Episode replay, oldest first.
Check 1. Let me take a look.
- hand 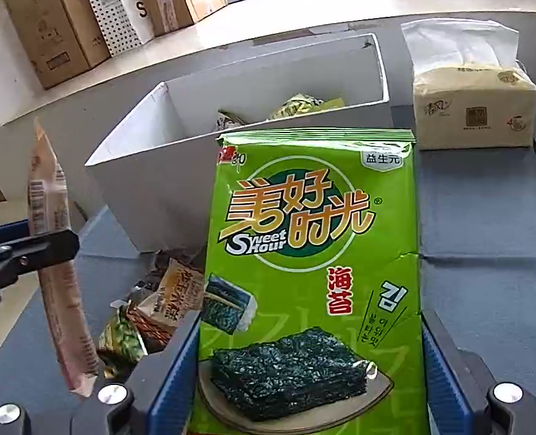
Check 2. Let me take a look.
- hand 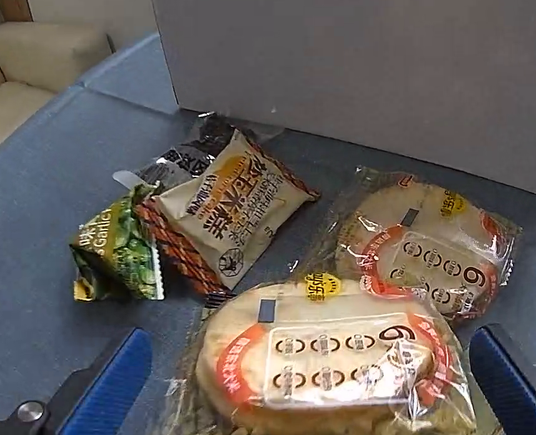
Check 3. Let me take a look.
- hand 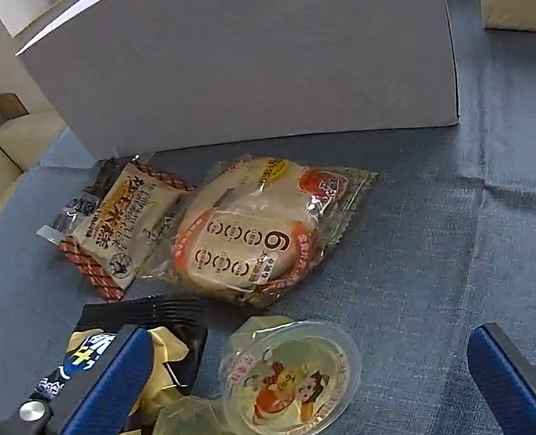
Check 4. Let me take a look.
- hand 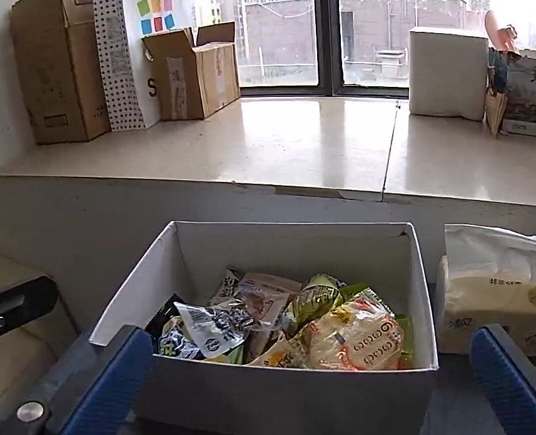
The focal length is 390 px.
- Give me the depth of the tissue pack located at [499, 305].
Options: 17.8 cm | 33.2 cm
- 33.2 cm
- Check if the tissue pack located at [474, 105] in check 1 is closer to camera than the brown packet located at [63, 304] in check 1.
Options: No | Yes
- No
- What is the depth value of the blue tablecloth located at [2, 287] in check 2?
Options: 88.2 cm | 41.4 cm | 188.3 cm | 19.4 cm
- 19.4 cm
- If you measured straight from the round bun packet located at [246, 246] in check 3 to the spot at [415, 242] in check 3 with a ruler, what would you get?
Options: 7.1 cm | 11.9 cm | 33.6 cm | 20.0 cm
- 7.1 cm
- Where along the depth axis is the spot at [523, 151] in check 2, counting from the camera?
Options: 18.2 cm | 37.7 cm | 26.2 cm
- 18.2 cm
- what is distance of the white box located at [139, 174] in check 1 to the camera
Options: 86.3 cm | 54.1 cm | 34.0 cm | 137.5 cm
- 34.0 cm
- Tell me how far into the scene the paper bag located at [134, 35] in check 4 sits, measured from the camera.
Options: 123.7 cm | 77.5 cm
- 77.5 cm
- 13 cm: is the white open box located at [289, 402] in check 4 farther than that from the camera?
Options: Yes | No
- Yes
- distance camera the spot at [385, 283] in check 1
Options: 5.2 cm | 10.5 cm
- 10.5 cm
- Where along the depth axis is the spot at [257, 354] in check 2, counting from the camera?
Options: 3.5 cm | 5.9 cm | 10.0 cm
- 10.0 cm
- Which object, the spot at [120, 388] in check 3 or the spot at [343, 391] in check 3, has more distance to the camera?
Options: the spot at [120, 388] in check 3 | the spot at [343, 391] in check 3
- the spot at [343, 391] in check 3
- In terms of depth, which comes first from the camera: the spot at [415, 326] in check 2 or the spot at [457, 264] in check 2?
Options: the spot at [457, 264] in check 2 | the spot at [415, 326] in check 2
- the spot at [415, 326] in check 2
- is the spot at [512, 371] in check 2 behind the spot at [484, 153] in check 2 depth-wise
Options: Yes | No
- No
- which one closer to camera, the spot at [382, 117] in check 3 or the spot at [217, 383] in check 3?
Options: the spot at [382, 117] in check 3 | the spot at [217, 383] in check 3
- the spot at [217, 383] in check 3
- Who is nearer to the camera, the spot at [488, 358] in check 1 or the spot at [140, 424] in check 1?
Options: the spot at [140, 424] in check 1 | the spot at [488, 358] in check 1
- the spot at [140, 424] in check 1
